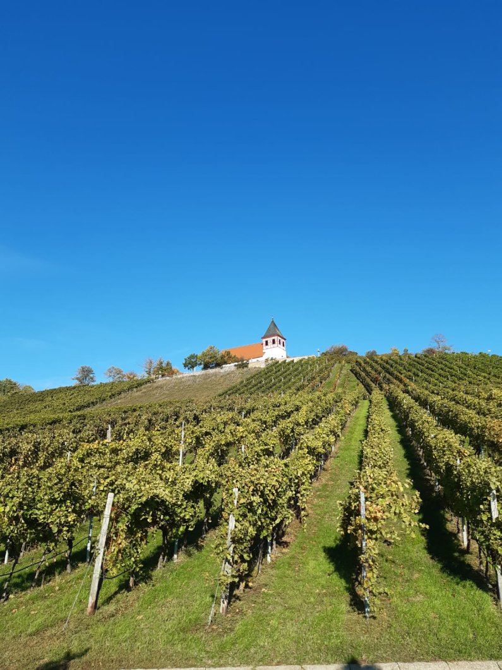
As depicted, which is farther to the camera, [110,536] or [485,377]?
[485,377]

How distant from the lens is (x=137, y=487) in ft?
35.8

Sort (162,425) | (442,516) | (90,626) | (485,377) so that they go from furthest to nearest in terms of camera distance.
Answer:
(485,377) > (162,425) > (442,516) > (90,626)

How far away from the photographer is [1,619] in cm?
980

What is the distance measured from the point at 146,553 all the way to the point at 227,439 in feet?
27.6

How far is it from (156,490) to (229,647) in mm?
4319

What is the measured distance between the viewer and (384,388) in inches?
2389

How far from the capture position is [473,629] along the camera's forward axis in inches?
331

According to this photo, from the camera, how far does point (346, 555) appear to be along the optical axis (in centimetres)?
1209

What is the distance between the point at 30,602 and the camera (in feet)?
34.7

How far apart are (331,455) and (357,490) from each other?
15.0m

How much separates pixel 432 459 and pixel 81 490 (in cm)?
1525

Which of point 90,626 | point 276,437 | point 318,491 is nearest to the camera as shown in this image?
point 90,626

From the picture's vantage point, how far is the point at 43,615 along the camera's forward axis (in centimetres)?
980

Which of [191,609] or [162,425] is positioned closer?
[191,609]

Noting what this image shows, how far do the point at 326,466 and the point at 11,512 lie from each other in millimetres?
17036

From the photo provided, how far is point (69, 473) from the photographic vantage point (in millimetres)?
13781

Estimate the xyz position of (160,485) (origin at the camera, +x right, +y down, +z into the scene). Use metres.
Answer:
(-2.89, 4.77, 11.44)

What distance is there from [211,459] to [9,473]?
12.5m

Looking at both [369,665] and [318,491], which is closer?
[369,665]

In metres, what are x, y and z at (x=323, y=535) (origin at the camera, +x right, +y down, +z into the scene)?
(2.74, 7.57, 13.58)

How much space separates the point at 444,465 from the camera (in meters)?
14.4

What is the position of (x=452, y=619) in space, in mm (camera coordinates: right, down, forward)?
(4915, 6926, 8773)
